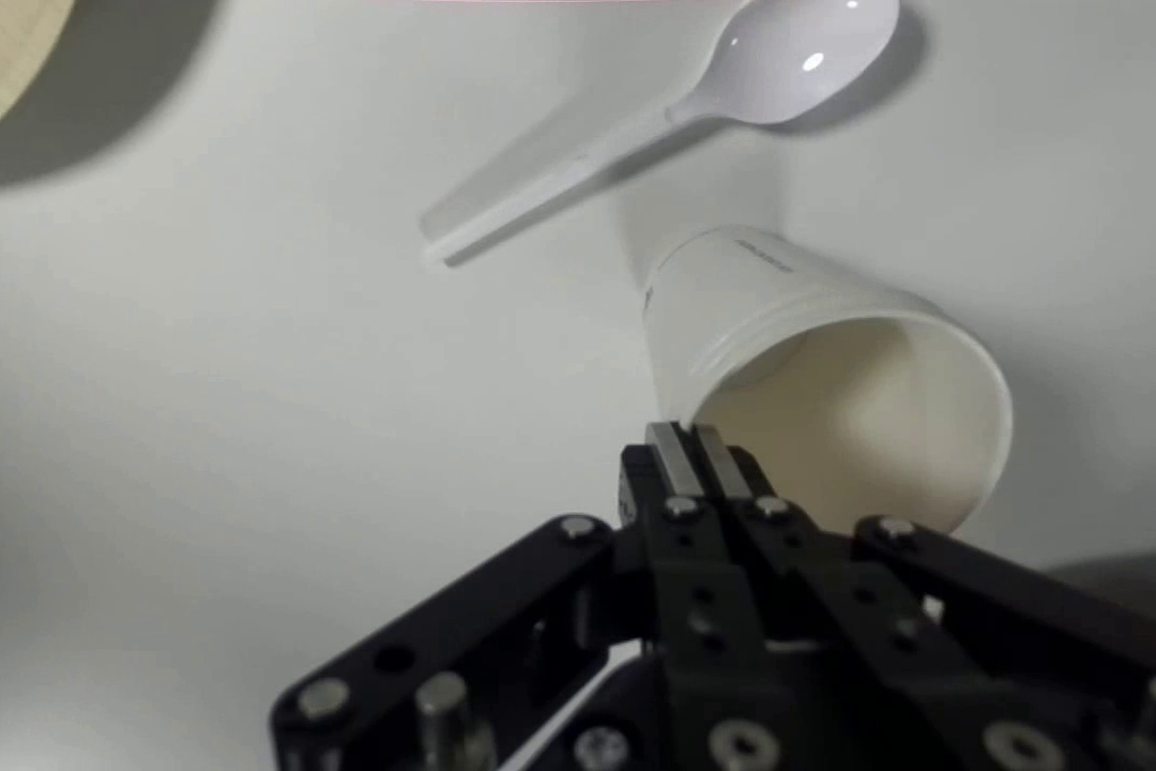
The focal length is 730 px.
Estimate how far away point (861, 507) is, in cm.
21.4
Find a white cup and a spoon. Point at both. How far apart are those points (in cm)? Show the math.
White cup: at (833, 419), depth ≈ 23.2 cm
Spoon: at (800, 46), depth ≈ 21.9 cm
Gap in the image plane ≈ 11.3 cm
Depth gap = 23.2 − 21.9 = 1.3 cm
Straight-line distance = √(gap in the image plane² + depth gap²) = √(11.3² + 1.3²) = 11.4 cm
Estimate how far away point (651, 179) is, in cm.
25.1
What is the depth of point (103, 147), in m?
0.260
